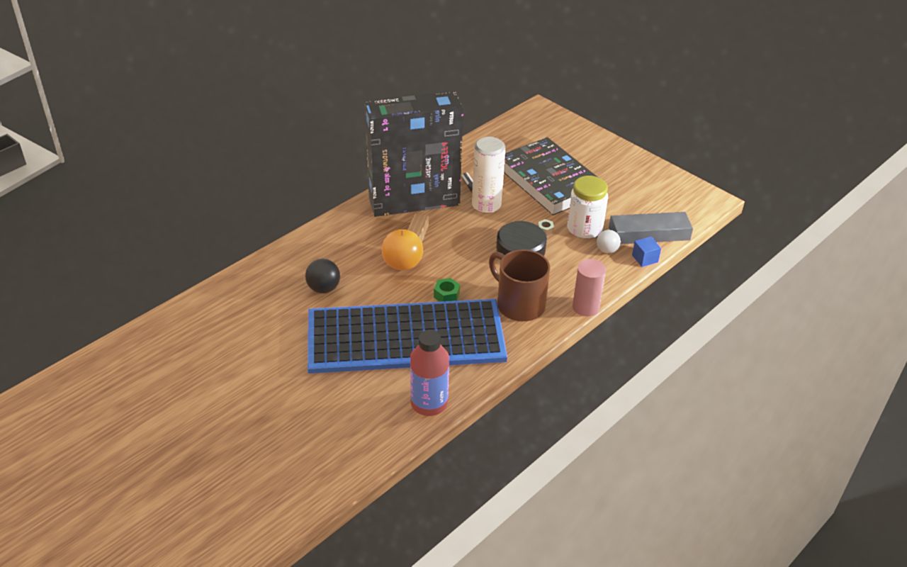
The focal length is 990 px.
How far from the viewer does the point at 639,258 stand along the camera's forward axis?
1.685 metres

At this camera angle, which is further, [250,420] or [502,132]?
[502,132]

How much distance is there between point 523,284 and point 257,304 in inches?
16.92

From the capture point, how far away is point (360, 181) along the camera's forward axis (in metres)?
2.873

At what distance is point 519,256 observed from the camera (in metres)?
1.590

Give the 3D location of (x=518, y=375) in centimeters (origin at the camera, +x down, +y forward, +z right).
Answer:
(14.0, 149.8, 9.8)

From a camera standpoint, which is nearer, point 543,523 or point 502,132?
point 543,523

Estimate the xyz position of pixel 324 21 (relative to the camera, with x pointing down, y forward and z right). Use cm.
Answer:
(-94.1, 356.9, -46.2)

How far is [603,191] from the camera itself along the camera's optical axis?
1680 mm

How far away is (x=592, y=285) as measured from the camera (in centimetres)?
154.9

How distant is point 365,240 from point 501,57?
185.7 centimetres

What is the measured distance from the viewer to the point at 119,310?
245.9 cm

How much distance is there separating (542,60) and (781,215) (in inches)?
40.77

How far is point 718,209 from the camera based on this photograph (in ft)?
5.932

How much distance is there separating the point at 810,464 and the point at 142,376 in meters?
1.041

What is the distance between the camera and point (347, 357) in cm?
149.4

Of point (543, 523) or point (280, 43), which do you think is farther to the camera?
point (280, 43)
